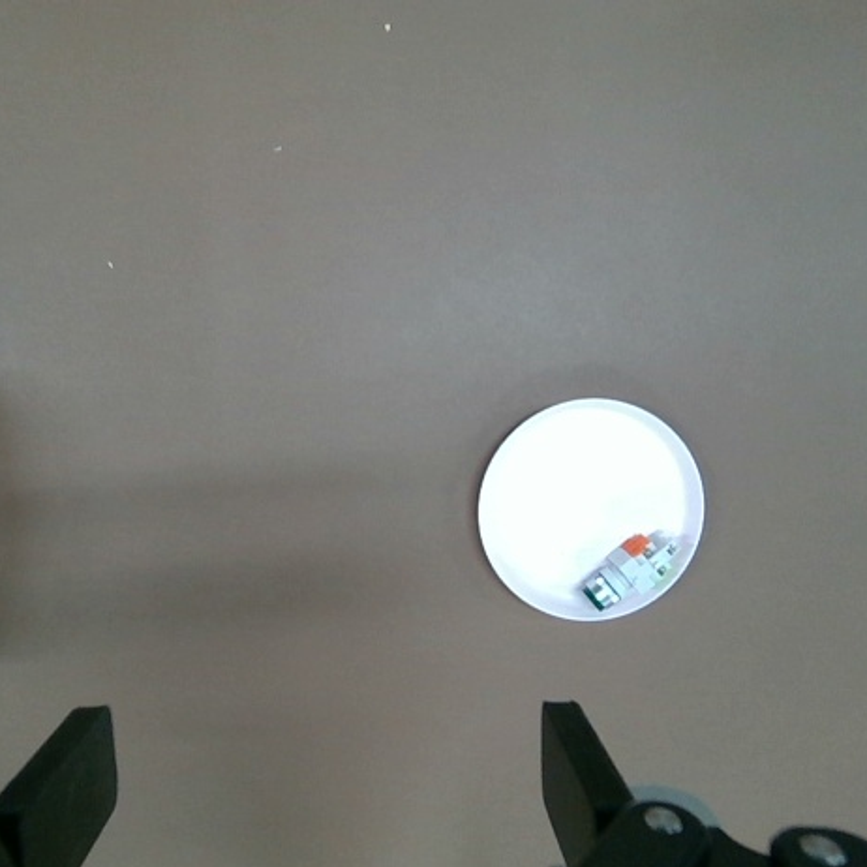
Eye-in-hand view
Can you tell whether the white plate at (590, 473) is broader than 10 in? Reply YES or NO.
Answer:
NO
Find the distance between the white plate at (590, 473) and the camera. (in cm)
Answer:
Roughly 60.5 cm from the viewpoint.
